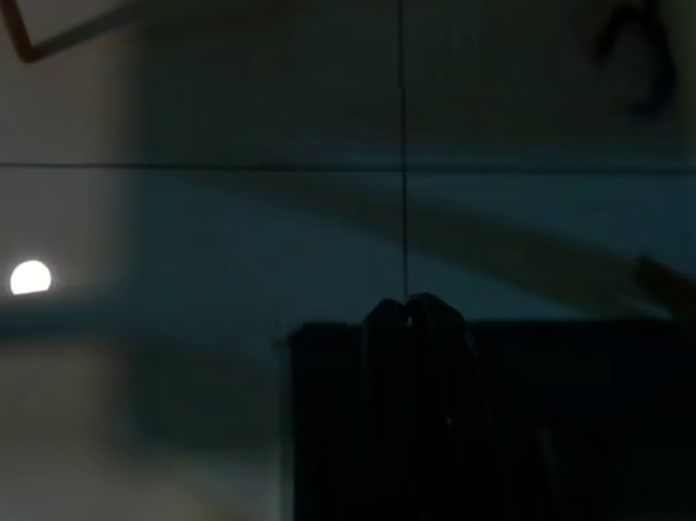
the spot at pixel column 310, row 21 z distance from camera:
750 millimeters
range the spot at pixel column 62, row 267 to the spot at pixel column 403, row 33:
538 millimeters
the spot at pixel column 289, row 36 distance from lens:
747 millimeters
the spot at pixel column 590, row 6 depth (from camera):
780 millimeters
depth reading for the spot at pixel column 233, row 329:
646 millimeters
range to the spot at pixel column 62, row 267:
658 millimeters
